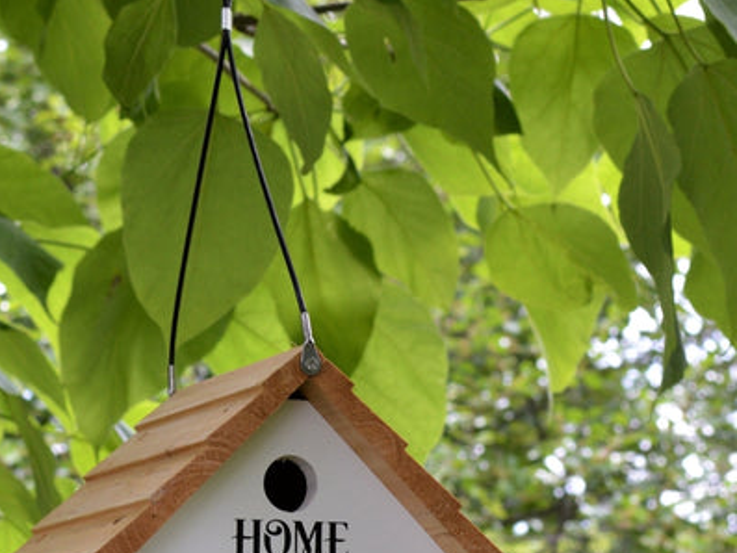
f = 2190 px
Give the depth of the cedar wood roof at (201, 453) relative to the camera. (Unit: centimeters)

78.0 centimeters

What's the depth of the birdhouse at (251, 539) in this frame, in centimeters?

81.8 centimeters

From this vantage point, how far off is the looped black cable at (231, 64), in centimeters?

82.3 centimeters

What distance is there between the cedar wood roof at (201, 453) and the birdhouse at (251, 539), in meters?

0.054 meters

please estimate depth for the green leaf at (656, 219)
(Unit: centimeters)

80.5 centimeters

